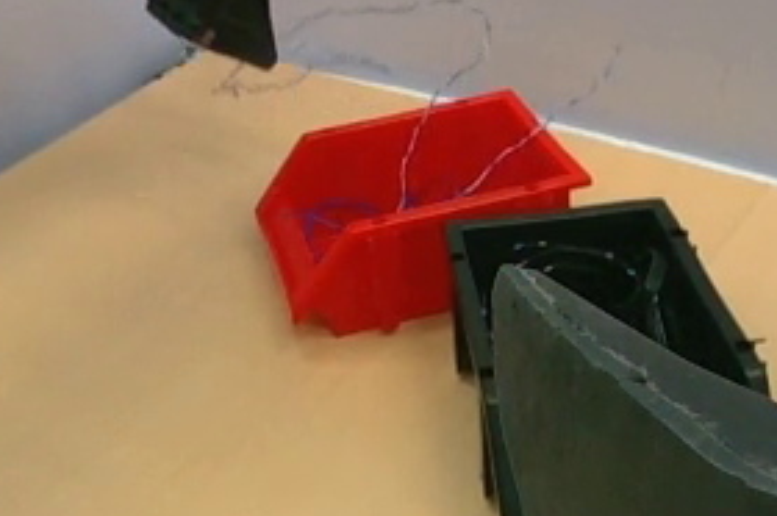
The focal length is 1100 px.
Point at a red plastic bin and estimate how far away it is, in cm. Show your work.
Position in the image: (364, 262)
Edge pixels: (273, 257), (571, 158)
Size in pixels = √((571 - 273)² + (257 - 158)²) = 314 px
Real size ≈ 18.3 cm
Depth = focal length · real size / size in pixels = 1100 · 18.3 / 314 = 64.1 cm
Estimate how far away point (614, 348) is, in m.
0.11
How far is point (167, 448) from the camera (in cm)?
58.8
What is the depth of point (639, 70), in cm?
75.2
